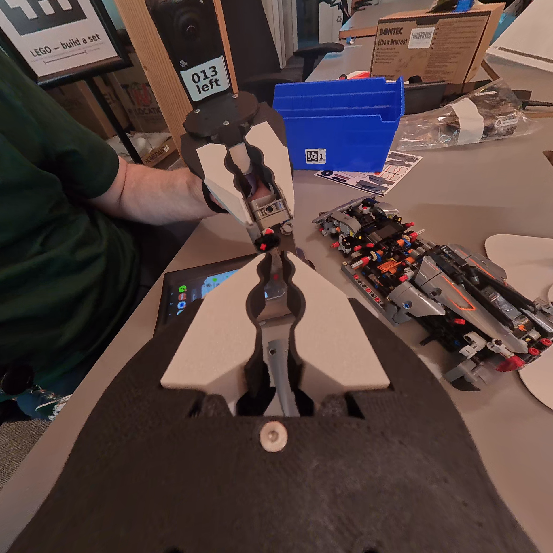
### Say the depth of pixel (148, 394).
61 millimetres.

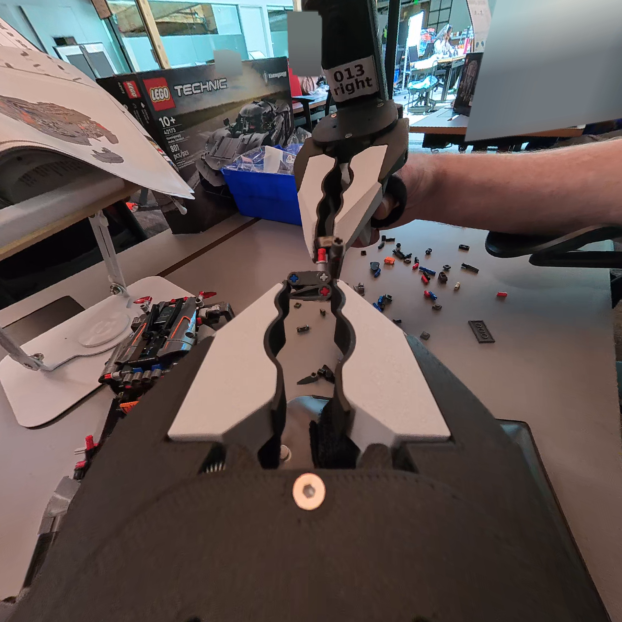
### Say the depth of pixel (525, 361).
265 millimetres.

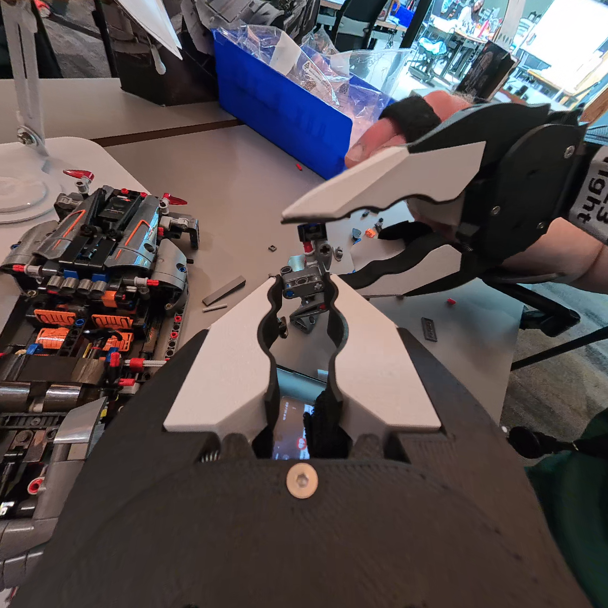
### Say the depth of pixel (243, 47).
393 millimetres.

